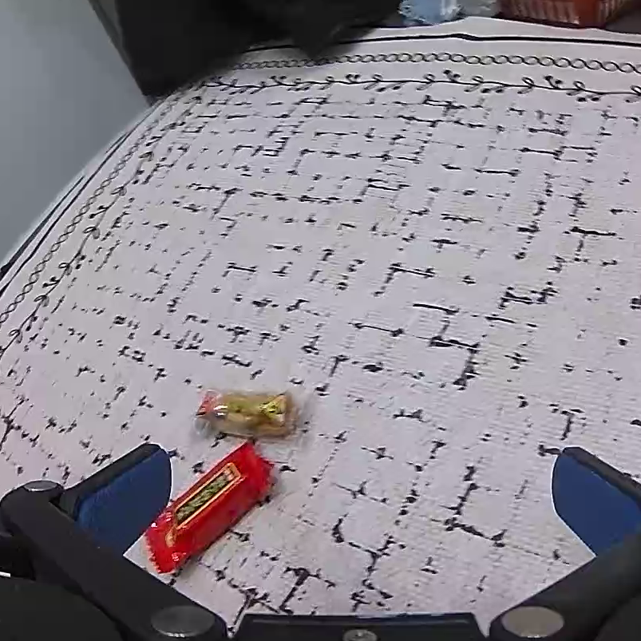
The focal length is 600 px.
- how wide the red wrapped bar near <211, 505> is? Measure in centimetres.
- Maybe 2.5 centimetres.
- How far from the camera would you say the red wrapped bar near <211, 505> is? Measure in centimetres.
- It's about 23.9 centimetres away.
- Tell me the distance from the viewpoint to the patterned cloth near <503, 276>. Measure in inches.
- It's roughly 11.0 inches from the lens.
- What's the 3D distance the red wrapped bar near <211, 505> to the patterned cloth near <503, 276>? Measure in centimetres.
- Looks like 17.0 centimetres.
